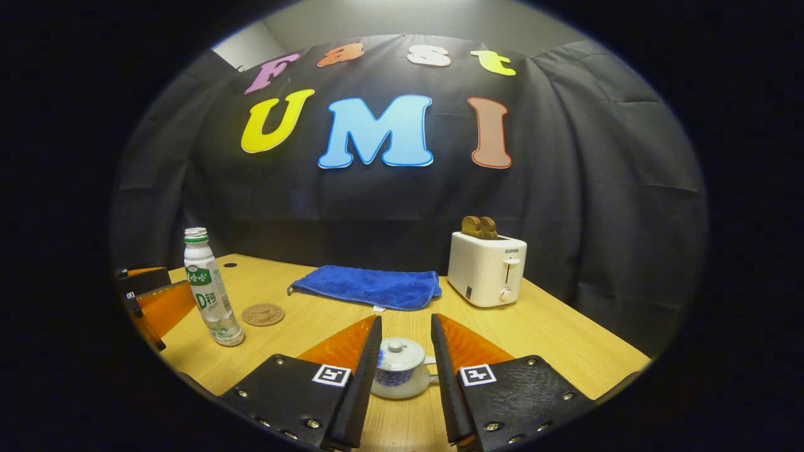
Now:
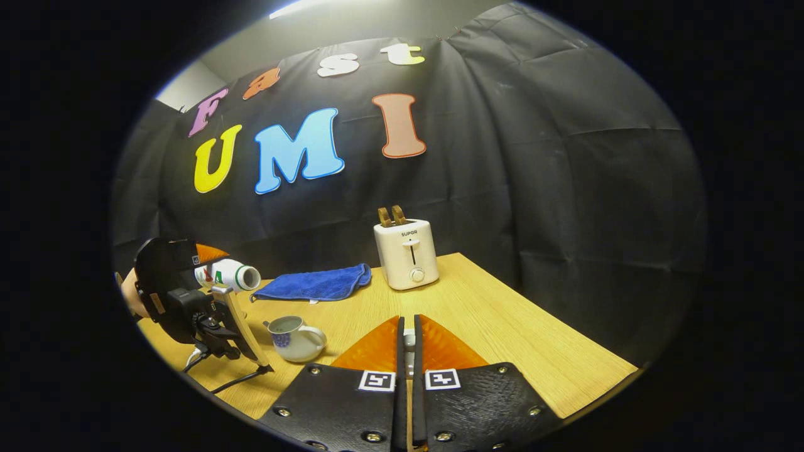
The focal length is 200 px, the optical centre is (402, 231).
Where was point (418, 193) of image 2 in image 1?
[494, 208]
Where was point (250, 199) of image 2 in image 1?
[310, 172]
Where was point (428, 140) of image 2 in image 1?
[514, 155]
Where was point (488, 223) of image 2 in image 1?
[555, 251]
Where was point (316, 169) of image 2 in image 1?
[400, 157]
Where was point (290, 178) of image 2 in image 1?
[366, 159]
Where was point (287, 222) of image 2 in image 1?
[349, 207]
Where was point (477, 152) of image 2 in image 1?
[558, 179]
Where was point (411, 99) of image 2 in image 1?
[504, 109]
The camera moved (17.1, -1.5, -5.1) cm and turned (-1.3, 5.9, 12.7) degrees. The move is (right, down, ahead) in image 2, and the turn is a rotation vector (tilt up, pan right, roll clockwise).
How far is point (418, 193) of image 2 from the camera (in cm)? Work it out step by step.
In image 1: (494, 208)
Lens distortion: too large to triangulate
Estimated depth: about 70.2 cm
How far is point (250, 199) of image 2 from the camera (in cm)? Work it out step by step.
In image 1: (310, 172)
Lens distortion: too large to triangulate
Estimated depth: about 59.2 cm
